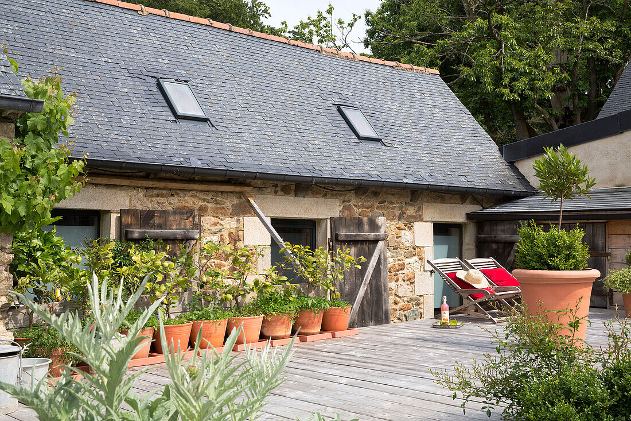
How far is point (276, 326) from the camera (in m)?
6.703
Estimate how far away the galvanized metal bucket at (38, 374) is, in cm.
418.0
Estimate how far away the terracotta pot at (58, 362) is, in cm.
478.1
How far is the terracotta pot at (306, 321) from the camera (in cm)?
701.2
